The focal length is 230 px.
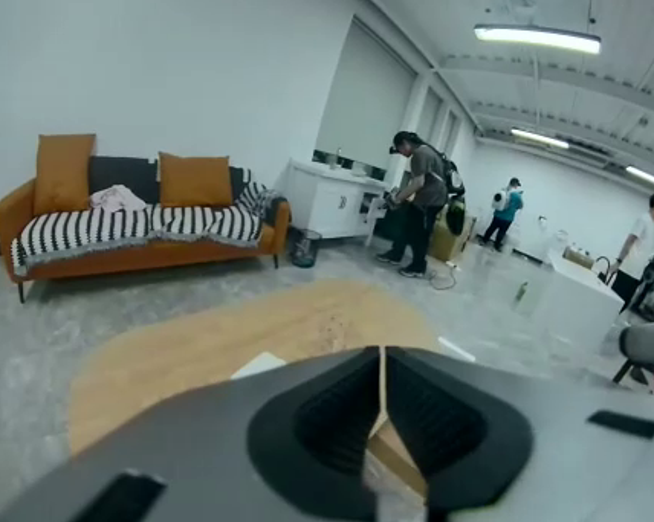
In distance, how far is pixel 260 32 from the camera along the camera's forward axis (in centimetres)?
132.1

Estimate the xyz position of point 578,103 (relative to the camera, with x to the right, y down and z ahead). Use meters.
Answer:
(3.446, -2.220, 1.545)

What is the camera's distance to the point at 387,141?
3.005m

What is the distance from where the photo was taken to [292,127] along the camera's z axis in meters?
1.946

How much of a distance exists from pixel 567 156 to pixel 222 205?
583.8cm

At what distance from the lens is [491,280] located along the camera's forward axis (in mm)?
2476

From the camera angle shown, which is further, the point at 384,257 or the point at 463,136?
the point at 463,136

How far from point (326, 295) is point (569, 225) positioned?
5537mm

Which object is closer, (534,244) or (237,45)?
(237,45)

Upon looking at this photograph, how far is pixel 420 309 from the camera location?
1660 mm

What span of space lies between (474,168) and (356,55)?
4.009 m

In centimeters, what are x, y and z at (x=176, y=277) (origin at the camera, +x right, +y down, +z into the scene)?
(-96.8, 11.8, 142.9)

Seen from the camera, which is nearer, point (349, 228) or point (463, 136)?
point (349, 228)

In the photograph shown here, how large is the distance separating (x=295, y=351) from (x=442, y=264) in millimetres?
2577

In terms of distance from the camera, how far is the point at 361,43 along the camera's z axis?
195.4 cm

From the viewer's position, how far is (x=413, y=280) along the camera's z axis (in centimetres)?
210.4

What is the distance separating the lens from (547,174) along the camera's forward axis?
10.648ft
